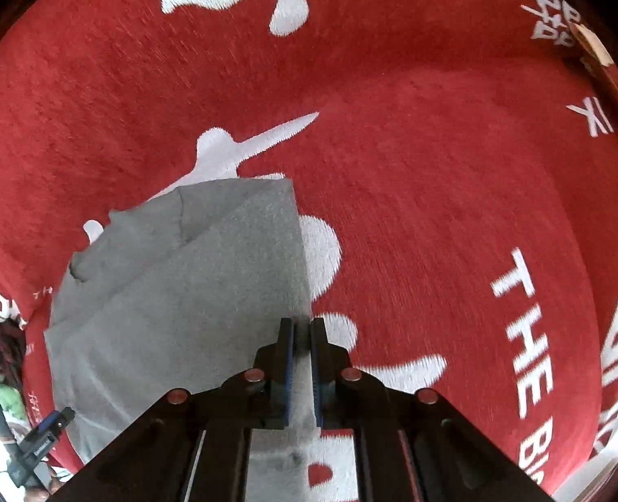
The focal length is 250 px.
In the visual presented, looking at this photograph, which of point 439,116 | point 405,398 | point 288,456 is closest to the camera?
point 405,398

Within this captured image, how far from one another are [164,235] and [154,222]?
0.02 meters

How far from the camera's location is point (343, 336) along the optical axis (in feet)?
0.47

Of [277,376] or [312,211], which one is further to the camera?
[312,211]

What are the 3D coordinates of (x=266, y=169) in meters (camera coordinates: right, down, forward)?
(-0.033, -0.064, 0.185)

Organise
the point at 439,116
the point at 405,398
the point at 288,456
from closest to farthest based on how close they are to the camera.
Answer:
the point at 405,398
the point at 288,456
the point at 439,116

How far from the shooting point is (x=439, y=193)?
15.0 centimetres

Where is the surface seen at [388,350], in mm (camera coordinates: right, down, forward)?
(49, 60, 137)

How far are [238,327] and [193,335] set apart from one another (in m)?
0.04

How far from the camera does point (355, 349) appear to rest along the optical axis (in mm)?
140

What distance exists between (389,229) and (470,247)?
0.06 m

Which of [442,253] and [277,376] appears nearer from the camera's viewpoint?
[277,376]

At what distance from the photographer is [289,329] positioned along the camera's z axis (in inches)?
4.76

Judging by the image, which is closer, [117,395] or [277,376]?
[277,376]

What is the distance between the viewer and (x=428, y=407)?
0.06 m

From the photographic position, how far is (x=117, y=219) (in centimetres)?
20.1

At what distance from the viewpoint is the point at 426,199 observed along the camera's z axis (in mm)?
152

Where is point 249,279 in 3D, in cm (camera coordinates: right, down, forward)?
(-4.0, 1.9, 16.0)

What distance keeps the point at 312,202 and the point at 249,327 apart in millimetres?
95

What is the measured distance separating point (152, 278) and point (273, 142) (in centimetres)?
15.4

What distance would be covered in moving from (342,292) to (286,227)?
0.188ft

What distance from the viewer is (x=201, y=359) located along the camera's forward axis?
5.92 inches

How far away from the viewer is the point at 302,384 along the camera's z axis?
0.407ft
